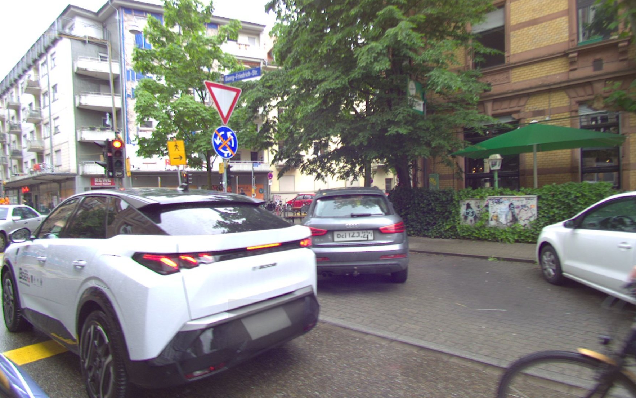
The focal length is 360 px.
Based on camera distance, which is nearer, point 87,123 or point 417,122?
point 417,122

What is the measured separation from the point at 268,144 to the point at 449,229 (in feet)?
20.5

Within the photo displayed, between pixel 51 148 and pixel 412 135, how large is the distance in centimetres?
3439

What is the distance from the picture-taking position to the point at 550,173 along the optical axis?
11679 mm

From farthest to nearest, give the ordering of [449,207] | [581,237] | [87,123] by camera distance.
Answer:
[87,123] → [449,207] → [581,237]

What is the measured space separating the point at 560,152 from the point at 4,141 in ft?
184

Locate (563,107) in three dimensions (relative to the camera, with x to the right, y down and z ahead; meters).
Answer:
(7.64, -2.76, 11.44)

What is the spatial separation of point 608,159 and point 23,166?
51523mm

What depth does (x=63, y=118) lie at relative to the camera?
29.4 metres

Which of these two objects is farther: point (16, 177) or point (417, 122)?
point (16, 177)

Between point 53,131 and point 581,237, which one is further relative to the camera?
point 53,131

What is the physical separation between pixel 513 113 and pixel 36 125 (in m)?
40.9

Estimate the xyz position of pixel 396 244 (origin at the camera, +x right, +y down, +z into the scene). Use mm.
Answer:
(1129, 640, 5209)

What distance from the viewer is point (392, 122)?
8.54m

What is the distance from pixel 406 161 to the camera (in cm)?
1016

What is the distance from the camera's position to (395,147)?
978 cm

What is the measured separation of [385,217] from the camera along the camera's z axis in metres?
5.27

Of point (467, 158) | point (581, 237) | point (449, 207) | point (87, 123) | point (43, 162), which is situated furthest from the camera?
point (43, 162)

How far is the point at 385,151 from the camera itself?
10245 mm

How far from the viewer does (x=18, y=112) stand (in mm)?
39683

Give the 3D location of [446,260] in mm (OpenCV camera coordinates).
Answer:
(2664, 1247, 7521)

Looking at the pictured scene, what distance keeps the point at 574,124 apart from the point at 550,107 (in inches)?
33.6

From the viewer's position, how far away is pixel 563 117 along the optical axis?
10.6 m
